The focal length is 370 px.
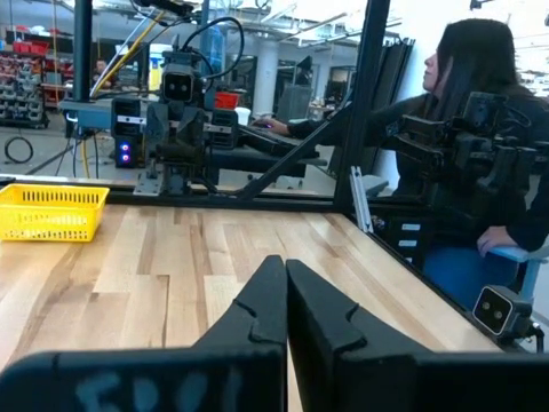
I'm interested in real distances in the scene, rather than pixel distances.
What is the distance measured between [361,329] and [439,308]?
1.155 feet

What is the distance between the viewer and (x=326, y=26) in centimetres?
281.6

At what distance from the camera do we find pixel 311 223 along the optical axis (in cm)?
51.0

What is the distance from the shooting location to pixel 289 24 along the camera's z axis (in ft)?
9.186

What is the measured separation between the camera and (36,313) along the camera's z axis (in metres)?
0.286

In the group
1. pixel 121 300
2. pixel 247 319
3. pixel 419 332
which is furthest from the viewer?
pixel 419 332

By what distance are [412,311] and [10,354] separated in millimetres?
338

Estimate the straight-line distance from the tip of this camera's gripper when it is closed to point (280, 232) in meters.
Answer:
0.363

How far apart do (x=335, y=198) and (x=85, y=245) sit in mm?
396

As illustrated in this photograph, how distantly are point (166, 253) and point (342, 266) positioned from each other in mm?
195

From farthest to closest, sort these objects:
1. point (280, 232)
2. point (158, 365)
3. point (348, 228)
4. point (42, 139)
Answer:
1. point (42, 139)
2. point (348, 228)
3. point (280, 232)
4. point (158, 365)

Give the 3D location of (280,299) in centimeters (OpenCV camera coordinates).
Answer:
(0.1, 2.0, 7.8)

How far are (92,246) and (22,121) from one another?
372.5cm

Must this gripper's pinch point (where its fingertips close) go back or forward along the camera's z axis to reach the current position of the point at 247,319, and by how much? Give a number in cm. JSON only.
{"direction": "back", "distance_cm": 4.2}

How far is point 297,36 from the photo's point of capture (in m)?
2.800

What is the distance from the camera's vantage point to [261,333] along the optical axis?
2.48 inches

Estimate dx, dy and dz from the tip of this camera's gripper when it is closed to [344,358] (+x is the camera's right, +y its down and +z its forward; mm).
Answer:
(7, 4, -51)

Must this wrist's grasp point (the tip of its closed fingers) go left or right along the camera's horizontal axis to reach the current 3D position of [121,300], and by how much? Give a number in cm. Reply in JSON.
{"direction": "left", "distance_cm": 13.8}

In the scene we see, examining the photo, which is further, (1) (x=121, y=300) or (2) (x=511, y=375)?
(1) (x=121, y=300)

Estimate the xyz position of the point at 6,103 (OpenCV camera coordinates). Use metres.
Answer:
(-2.445, -0.933, 3.223)

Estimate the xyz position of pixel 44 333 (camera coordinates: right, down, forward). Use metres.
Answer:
(-0.176, 0.097, 0.270)

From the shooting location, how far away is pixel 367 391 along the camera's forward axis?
0.049 meters

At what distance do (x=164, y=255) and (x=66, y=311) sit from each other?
0.375 feet

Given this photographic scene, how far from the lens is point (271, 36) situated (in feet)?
9.063

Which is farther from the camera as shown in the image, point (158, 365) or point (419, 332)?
point (419, 332)

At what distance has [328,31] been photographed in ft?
9.269

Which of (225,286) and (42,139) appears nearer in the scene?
(225,286)
